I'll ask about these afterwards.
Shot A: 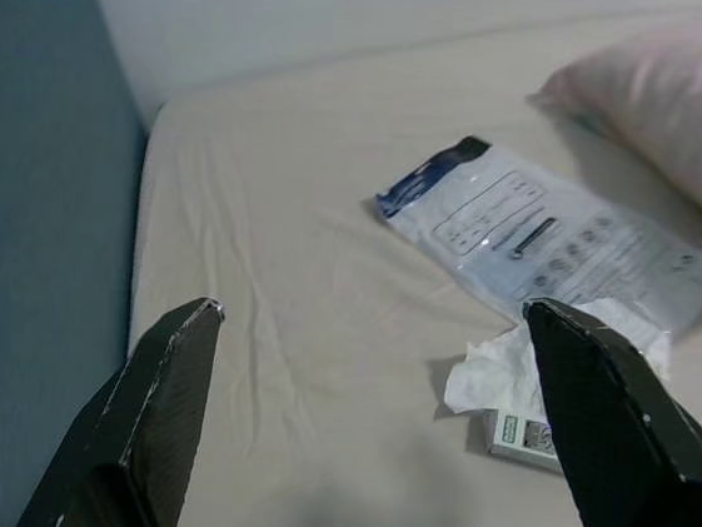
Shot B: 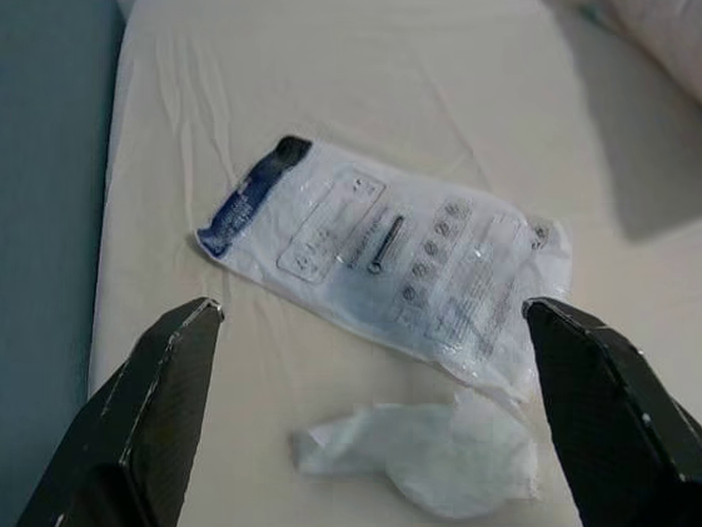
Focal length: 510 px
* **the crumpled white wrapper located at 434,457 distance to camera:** 390 millimeters
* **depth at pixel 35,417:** 369 millimeters
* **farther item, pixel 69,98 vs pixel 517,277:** pixel 69,98
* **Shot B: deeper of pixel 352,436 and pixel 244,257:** pixel 244,257
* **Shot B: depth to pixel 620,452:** 75 millimeters
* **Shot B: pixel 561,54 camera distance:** 604 millimeters
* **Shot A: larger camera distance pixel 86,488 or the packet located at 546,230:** the packet located at 546,230
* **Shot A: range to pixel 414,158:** 678 millimeters
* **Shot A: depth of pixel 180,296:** 559 millimeters
